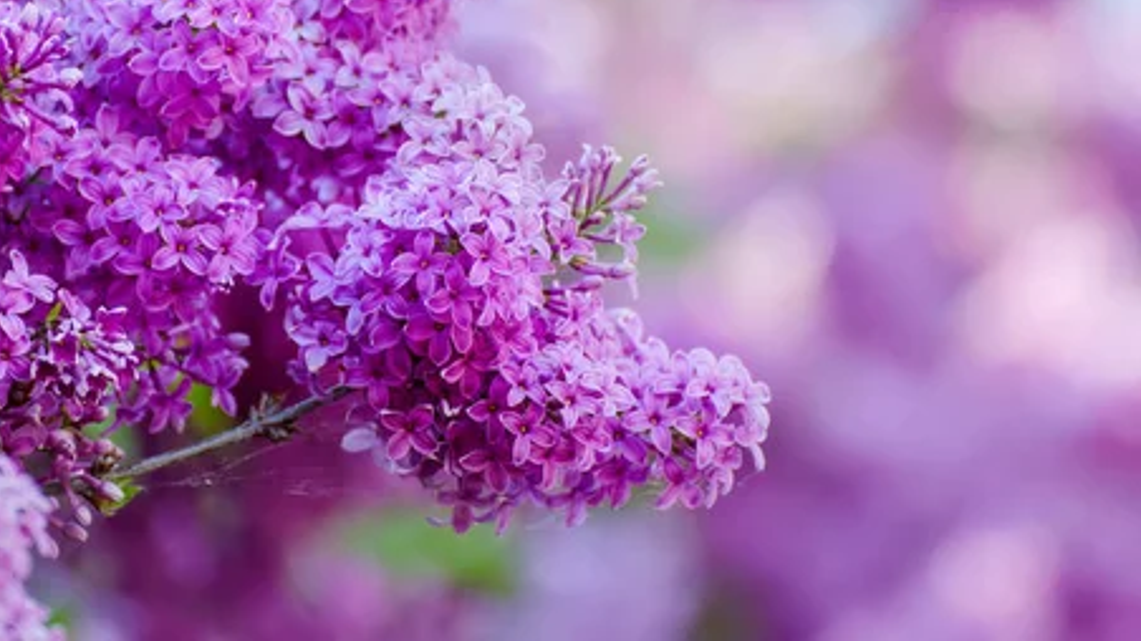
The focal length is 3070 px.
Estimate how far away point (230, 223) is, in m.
0.583
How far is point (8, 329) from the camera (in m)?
0.568
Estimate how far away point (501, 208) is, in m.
0.576
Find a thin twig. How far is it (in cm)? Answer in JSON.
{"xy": [236, 435], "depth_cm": 59.7}
